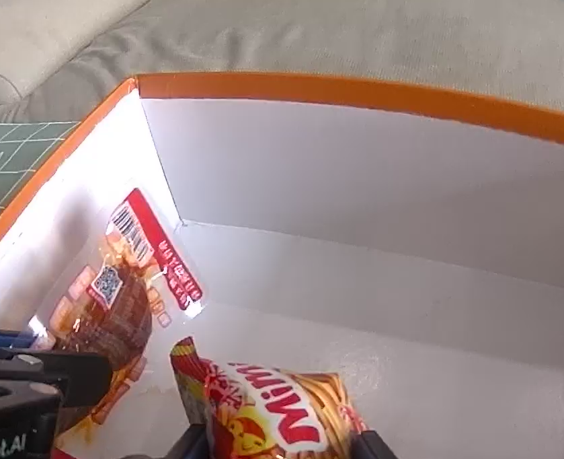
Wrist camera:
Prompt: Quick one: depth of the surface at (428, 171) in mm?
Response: Approximately 249 mm

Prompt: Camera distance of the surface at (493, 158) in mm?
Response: Approximately 229 mm

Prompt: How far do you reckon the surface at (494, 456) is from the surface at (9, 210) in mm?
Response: Approximately 245 mm

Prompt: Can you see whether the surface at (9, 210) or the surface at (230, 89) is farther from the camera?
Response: The surface at (230, 89)

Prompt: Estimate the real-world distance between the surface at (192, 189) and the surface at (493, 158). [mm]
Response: Approximately 180 mm

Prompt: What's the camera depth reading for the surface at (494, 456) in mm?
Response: Approximately 203 mm

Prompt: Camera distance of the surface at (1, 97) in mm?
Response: Approximately 610 mm

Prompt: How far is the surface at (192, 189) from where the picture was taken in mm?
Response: Approximately 315 mm

